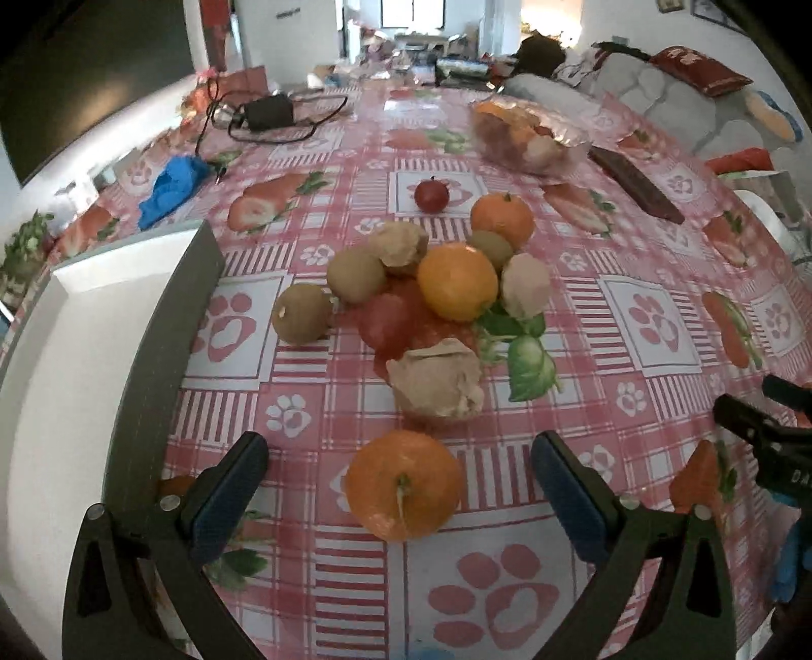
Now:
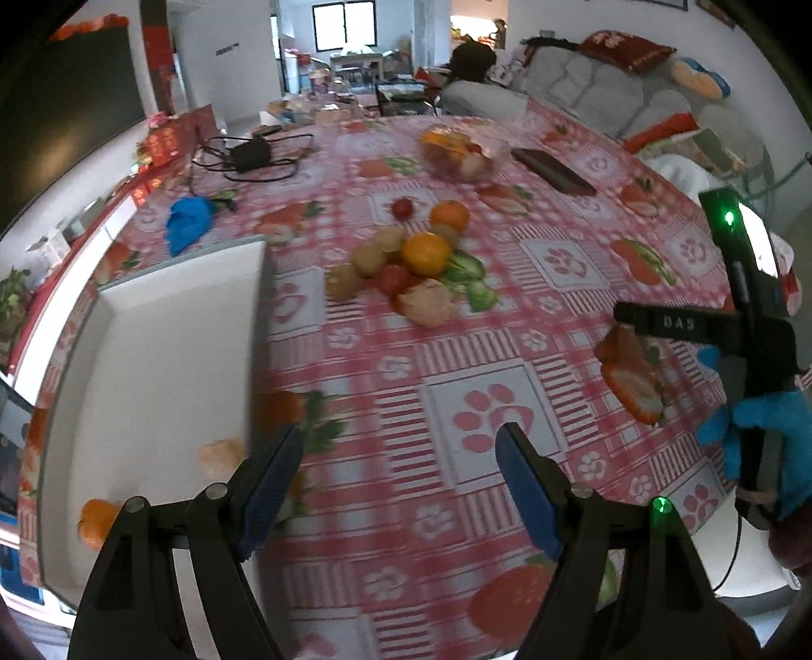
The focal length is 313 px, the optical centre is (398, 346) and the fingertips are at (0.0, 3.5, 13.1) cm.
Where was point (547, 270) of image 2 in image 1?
[632, 333]
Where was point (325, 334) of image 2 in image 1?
[262, 401]
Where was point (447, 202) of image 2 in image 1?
[502, 195]
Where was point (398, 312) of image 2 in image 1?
[385, 381]
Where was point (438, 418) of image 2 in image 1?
[405, 587]
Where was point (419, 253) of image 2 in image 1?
[441, 279]
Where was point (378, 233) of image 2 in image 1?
[385, 230]
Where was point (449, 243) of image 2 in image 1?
[494, 266]
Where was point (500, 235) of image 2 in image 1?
[572, 262]
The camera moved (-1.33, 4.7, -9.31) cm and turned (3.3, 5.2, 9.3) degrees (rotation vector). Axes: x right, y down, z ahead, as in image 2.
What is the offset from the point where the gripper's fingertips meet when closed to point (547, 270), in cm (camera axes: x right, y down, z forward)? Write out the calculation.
Same point in image 1: (632, 333)
Lens distortion: significant, but it mostly cancels in the depth
Corrected for the turn = (632, 333) rotated by (-3.3, -5.2, -9.3) degrees = (586, 318)
Disparity in y = 318 - 270 = 48 px
Pixels from centre = 318 - 346 = -28 px
Depth = (focal length × move down - pixels from centre × move ahead) / disparity = (313 × 4.7 - (-28) × (-9.31)) / 48 = (1471.1 - 260.68) / 48 = 1210.42 / 48 = 25.2 cm
Right of the camera ≈ 13.4 cm
Down from the camera ≈ -6.8 cm
Offset = (right, down, depth) - fingertips = (13.4, -6.8, 25.2) - (0.0, 3.5, 13.1) = (13.4, -10.3, 12.1) cm
Would the fingertips close on that exact spot? no
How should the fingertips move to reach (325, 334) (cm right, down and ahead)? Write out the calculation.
Same point in image 1: (262, 401)
Lens distortion: small
Corrected for the turn = (262, 401) rotated by (-3.3, -5.2, -9.3) degrees = (238, 448)
Disparity in y = 448 - 334 = 114 px
Pixels from centre = 448 - 346 = 102 px
Depth = (focal length × move down - pixels from centre × move ahead) / disparity = (313 × 4.7 - 102 × (-9.31)) / 114 = (1471.1 - (-949.62)) / 114 = 2420.72 / 114 = 21.2 cm
Right of the camera = (x - centre x) × depth / focal length = (325 - 398) × 21.2 / 313 = -4.9 cm
Down from the camera = (y - centre y) × depth / focal length = (334 - 346) × 21.2 / 313 = -0.8 cm
Offset = (right, down, depth) - fingertips = (-4.9, -0.8, 21.2) - (0.0, 3.5, 13.1) = (-4.9, -4.3, 8.1) cm
Would the fingertips close on that exact spot? no
